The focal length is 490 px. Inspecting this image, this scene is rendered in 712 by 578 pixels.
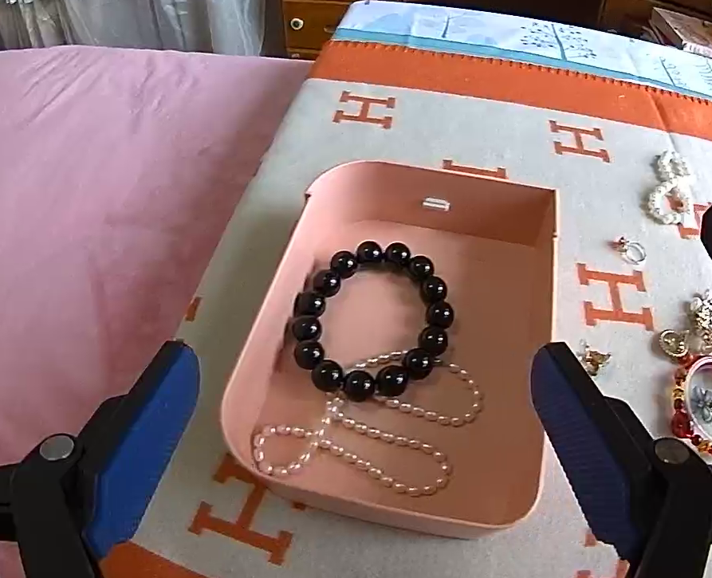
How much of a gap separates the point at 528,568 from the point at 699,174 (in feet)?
1.06

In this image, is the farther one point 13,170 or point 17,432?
point 13,170

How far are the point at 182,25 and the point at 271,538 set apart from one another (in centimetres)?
134.0

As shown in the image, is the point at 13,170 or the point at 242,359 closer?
the point at 242,359

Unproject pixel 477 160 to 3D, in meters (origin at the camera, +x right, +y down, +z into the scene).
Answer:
(0.087, -0.090, 0.333)

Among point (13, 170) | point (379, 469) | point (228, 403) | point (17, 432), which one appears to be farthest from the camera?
point (13, 170)

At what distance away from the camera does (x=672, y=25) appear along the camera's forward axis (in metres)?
0.71

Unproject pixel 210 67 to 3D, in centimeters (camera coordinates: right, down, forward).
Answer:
(-22.0, -32.4, 65.4)

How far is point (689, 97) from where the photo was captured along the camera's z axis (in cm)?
38.3

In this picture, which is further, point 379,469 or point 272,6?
point 272,6

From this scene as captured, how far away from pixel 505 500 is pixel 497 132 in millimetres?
265

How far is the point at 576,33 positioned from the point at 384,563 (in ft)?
1.78

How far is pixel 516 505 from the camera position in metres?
0.18

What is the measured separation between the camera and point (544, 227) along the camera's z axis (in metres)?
0.25

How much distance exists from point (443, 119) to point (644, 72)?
0.847ft

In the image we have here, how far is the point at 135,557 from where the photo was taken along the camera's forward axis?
0.620 ft

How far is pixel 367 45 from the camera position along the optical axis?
1.418 feet

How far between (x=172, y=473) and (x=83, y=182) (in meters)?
0.45

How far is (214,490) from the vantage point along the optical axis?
0.21m

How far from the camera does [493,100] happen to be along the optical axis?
1.230 feet

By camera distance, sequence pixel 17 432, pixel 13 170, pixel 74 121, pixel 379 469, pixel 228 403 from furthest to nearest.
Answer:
pixel 74 121 → pixel 13 170 → pixel 17 432 → pixel 379 469 → pixel 228 403

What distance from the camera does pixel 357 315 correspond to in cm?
26.0

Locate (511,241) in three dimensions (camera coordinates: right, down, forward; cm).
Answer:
(9.2, -2.6, 28.1)
